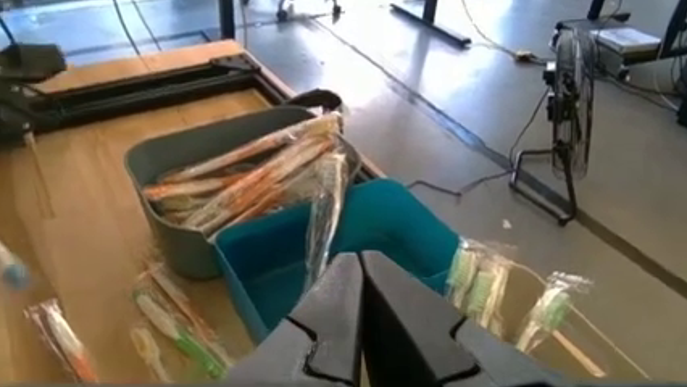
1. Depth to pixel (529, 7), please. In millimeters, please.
3705
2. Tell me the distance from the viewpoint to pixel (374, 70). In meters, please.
2.779
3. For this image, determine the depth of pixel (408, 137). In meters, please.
2.269
